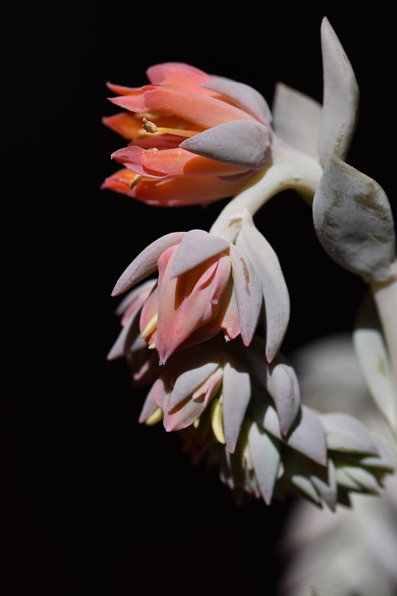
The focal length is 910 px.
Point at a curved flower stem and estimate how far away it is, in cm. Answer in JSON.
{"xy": [269, 186], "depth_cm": 8.0}
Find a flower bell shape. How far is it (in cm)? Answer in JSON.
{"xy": [188, 136], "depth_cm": 7.8}
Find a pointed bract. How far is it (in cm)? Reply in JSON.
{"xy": [337, 98], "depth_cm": 7.9}
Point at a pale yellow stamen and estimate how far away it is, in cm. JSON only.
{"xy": [165, 130], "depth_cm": 7.7}
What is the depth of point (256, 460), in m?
0.081
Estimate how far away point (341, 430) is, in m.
0.085
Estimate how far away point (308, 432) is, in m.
0.081
